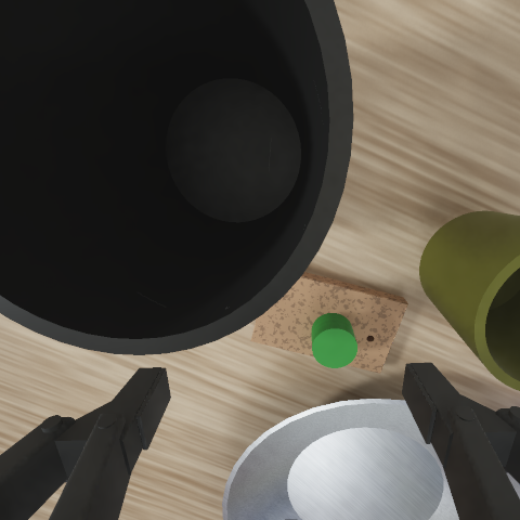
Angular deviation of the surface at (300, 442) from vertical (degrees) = 66
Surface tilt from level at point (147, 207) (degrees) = 86
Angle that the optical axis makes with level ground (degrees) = 72
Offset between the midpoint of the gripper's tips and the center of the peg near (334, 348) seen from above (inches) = 1.0
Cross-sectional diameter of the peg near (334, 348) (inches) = 0.9
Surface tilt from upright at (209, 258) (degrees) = 3
